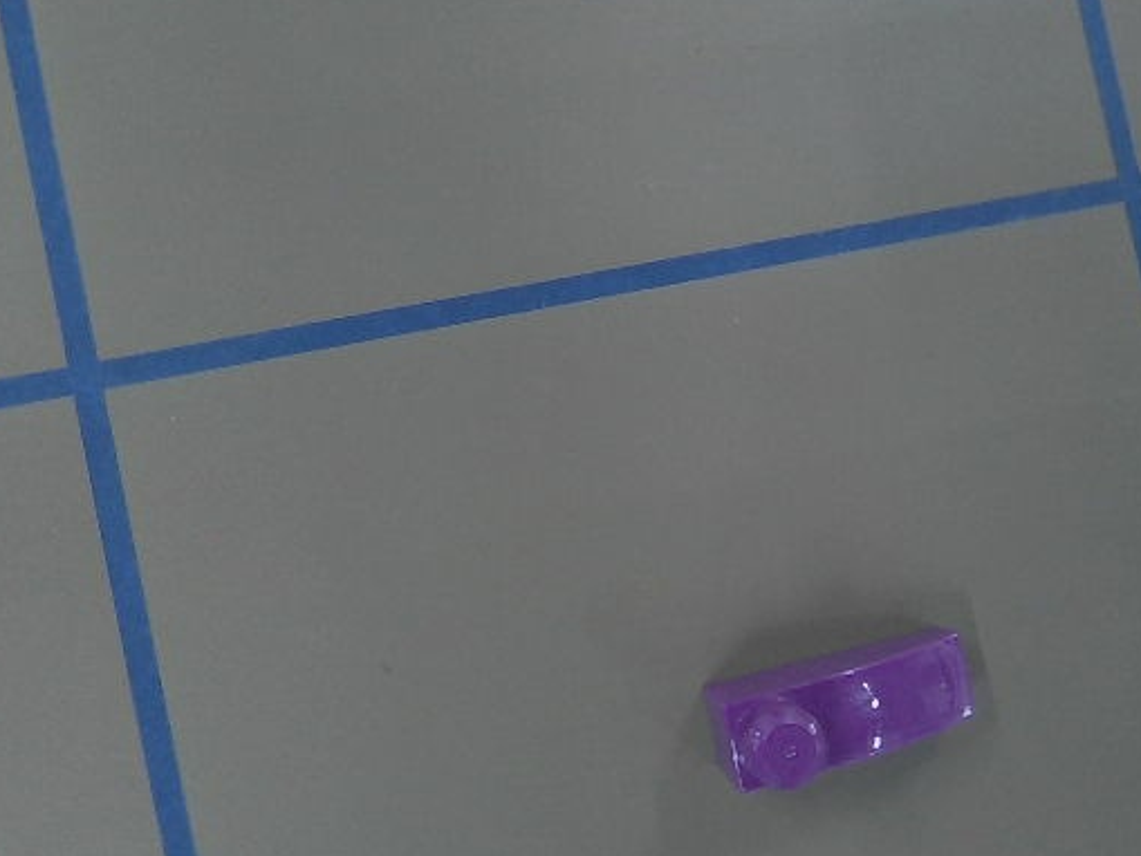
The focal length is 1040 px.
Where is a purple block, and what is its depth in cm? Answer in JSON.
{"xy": [790, 722], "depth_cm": 32.9}
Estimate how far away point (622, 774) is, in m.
0.375
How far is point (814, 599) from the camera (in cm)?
38.9
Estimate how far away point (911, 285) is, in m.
0.402
